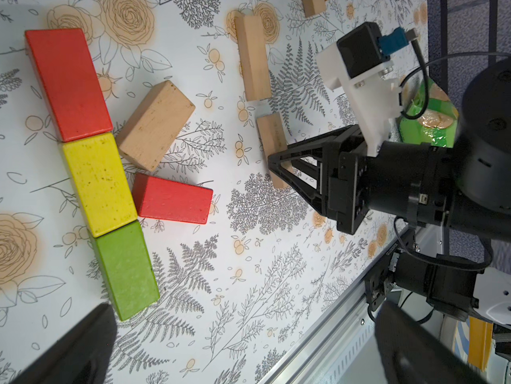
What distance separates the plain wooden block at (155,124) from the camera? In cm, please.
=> Around 19.2 cm
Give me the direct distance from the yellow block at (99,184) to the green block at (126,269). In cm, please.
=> Around 5.9 cm
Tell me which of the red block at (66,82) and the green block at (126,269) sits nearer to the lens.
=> The red block
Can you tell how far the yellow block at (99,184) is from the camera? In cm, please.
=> Around 17.2 cm
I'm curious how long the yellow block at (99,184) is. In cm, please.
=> Around 5.8 cm
